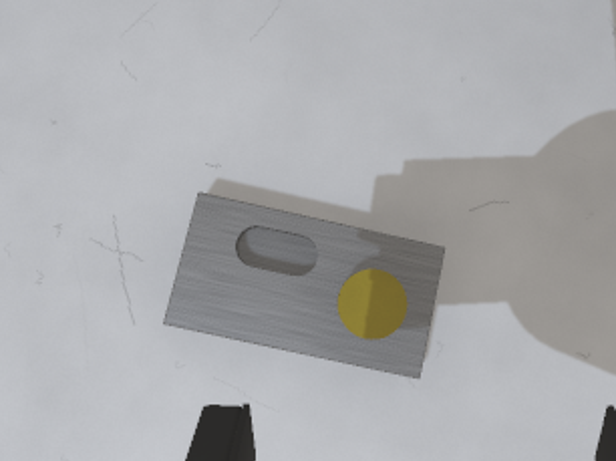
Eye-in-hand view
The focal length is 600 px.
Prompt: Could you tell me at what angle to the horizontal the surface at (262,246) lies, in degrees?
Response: 0 deg

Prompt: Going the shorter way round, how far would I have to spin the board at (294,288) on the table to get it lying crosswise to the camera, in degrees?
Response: 13 deg

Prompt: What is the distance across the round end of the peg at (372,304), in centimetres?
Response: 2 cm

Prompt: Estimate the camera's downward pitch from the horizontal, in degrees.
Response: 85 deg

